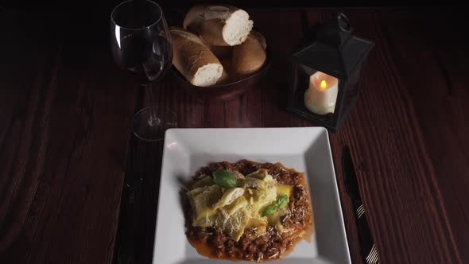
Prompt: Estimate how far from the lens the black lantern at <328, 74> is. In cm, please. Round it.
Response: 104 cm

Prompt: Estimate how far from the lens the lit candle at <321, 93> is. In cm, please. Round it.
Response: 111 cm

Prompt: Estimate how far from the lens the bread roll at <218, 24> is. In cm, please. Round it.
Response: 114 cm

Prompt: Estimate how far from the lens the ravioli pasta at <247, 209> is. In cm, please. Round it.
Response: 100 cm

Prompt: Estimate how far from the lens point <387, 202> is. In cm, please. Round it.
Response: 105 cm

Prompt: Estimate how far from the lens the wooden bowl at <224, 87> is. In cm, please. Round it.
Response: 112 cm

